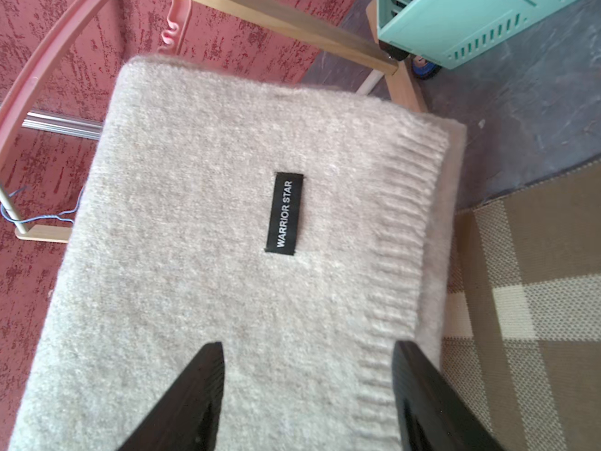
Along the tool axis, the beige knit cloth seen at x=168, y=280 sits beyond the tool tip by 8.4 centimetres.
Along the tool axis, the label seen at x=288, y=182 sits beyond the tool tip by 12.0 centimetres.
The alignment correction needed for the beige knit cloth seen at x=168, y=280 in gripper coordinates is 8.4 centimetres left and 4.8 centimetres down.
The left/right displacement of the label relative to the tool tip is 1.1 centimetres left.
